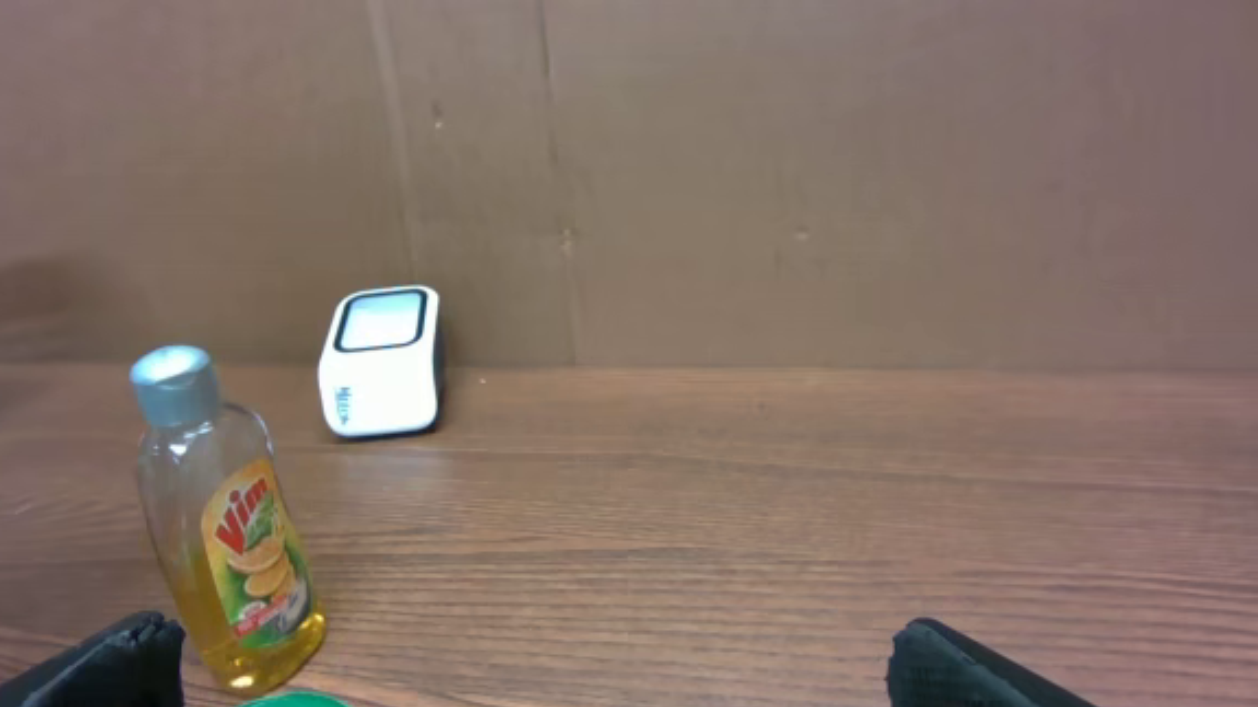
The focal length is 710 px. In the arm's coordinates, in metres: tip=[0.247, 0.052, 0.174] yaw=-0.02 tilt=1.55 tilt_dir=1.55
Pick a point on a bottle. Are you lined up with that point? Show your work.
Bottle: pixel (224, 537)
Going straight down, the gripper lands: below the image
Error right in the image: about -0.153 m
Error up in the image: about 0.177 m
Image right, in the arm's axes = (cos(yaw), sin(yaw)) = (cos(-0.02), sin(-0.02)) = (1.000, -0.020)
Image up, in the arm's axes = (-sin(yaw), cos(yaw)) = (0.020, 1.000)
Move = error right * image right + error up * image up = -0.153 * (1.000, -0.020) + 0.177 * (0.020, 1.000) = (-0.149, 0.180) m
Goal = tip + move = (0.247, 0.052) + (-0.149, 0.180) = (0.098, 0.232) m
Distance to move = sqrt((-0.149)^2 + 0.180^2) = 0.234 m
Lined up (within 0.02 m)? 0.234 >= 0.02, so no
